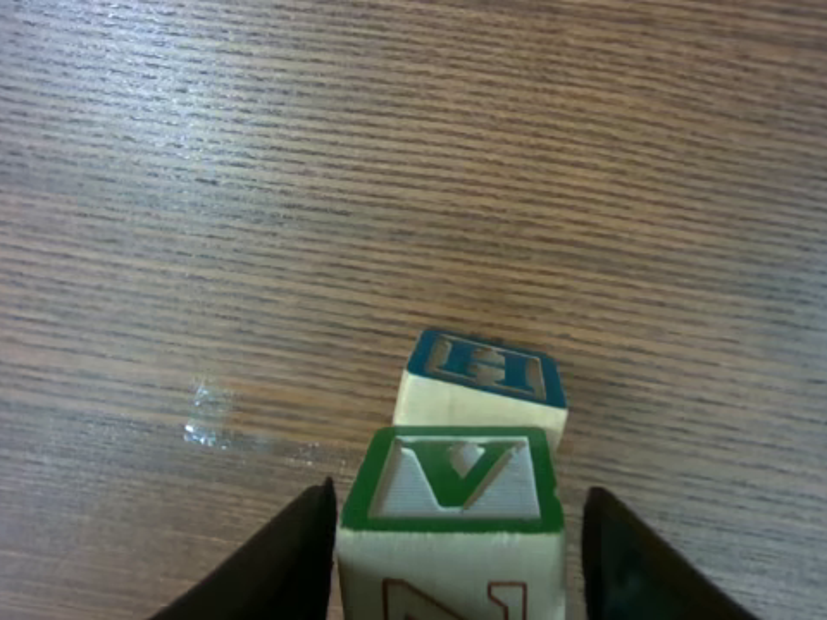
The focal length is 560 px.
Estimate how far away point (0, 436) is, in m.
0.138
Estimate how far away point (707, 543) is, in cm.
13.6
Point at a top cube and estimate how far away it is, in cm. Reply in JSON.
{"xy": [476, 381], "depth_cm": 9.8}
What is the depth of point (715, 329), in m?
0.123
